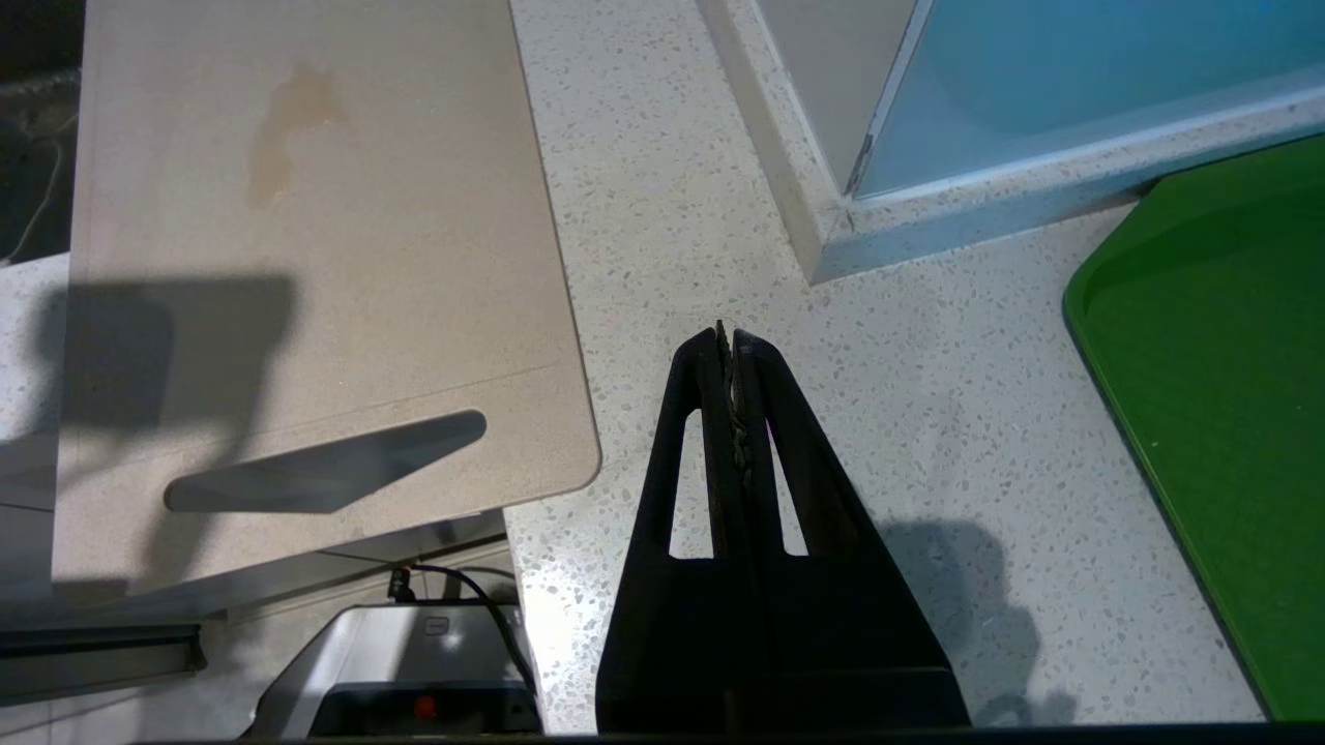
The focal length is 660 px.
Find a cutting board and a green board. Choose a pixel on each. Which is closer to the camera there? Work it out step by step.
Cutting board: at (311, 260), depth ≈ 35.0 cm
Green board: at (1220, 413), depth ≈ 30.4 cm
Compare the depths: 30.4 < 35.0
Answer: green board
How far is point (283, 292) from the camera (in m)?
0.344
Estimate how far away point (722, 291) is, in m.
0.334
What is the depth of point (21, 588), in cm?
65.8
